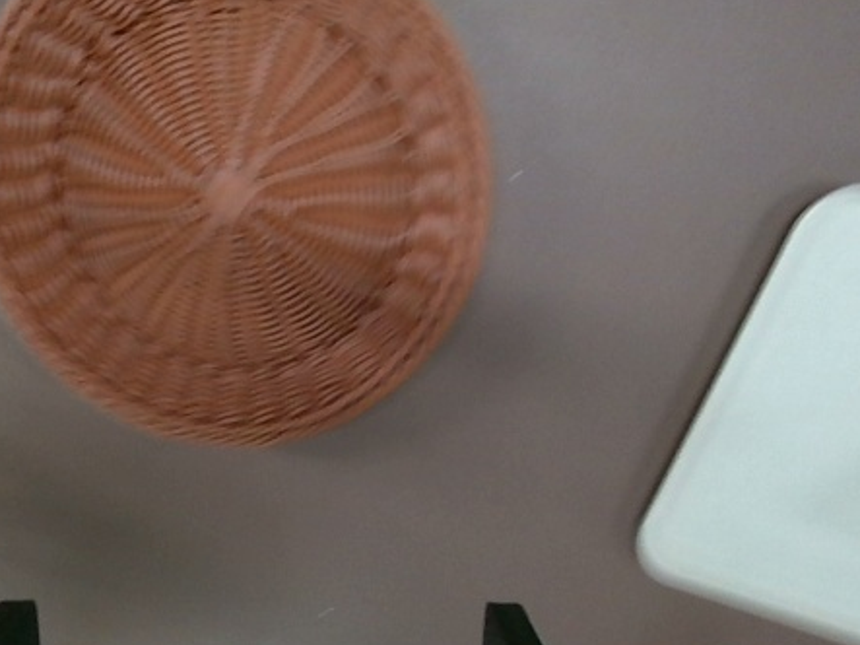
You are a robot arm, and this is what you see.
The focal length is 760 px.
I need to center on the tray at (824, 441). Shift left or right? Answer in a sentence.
In the photo, the tray at (824, 441) is found to the right of the gripper.
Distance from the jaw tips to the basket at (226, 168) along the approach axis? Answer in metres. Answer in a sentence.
The along-axis distance from the fingertips to the basket at (226, 168) works out to 0.309 m.
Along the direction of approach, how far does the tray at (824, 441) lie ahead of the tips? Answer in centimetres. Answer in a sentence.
The approach depth from the fingertips to the tray at (824, 441) is about 29.7 cm.
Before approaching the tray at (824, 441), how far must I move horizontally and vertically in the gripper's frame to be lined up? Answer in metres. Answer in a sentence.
In gripper coordinates, pointing the fingers straight at the tray at (824, 441) calls for a shift of 0.325 m right and 0.041 m down.
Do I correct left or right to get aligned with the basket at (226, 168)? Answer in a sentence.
Aligning the TCP with the basket at (226, 168) requires a shift to the left.
